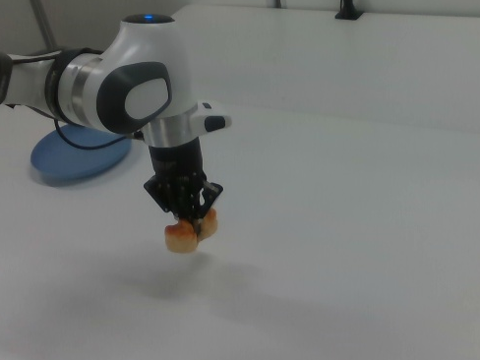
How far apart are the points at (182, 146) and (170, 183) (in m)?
0.075
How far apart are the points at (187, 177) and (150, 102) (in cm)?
17.5
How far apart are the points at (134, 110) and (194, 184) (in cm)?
19.5
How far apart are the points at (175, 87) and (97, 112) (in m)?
0.124
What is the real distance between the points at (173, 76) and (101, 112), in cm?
11.9
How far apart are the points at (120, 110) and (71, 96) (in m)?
0.068
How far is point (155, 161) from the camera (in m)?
0.872
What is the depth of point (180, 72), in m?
0.811
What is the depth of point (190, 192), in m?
0.910
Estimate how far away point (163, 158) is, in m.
0.862
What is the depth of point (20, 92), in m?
0.742
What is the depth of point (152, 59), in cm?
77.2
